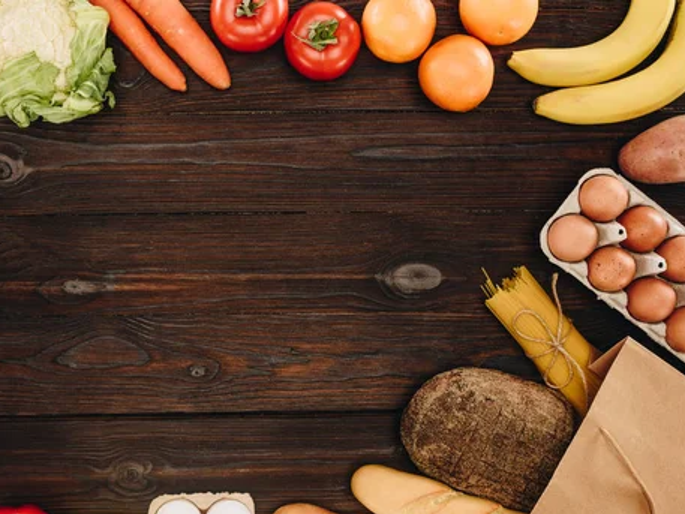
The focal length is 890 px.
the spaghetti bundle at pixel 546,336 width (real)	2.1 in
distance camera to the baguette at pixel 438,513	33.8 in
width of the round bread loaf at pixel 487,433 in scene	4.7 in
